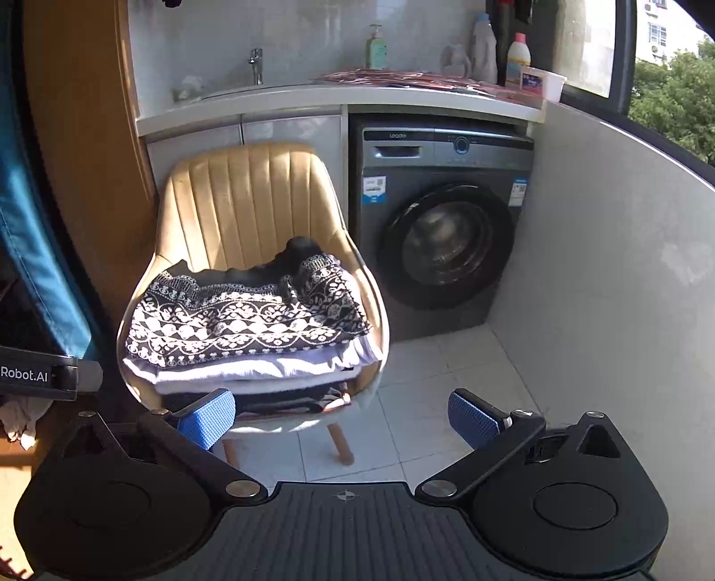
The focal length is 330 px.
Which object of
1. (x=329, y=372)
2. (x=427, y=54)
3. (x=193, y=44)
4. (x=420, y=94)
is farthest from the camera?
(x=427, y=54)

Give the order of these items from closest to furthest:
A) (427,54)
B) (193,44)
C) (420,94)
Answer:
(420,94), (193,44), (427,54)

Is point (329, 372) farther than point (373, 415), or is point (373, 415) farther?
point (373, 415)

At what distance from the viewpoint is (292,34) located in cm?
99.1

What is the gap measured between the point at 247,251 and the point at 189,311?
263 mm

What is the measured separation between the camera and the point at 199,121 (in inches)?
30.03

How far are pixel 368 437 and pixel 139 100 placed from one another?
1270 mm

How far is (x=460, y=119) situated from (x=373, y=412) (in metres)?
1.054

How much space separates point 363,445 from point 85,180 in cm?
120.7

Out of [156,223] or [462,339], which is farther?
[462,339]

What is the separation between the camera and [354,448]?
3.423ft

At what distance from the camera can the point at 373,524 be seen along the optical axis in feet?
0.156

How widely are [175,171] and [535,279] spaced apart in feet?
4.036

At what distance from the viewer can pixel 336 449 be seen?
1.033 meters

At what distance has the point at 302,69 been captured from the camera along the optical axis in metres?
1.103

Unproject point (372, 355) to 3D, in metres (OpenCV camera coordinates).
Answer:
(0.055, 0.089, 0.611)

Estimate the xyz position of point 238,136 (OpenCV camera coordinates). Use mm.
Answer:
(-293, -480, 819)

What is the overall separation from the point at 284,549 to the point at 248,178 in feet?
2.824

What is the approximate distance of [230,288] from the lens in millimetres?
692

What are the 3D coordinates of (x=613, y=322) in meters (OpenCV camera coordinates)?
(0.791, 0.043, 0.733)

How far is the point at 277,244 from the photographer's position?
0.861 meters

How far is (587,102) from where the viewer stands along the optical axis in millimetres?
775

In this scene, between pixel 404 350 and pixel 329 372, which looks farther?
pixel 404 350
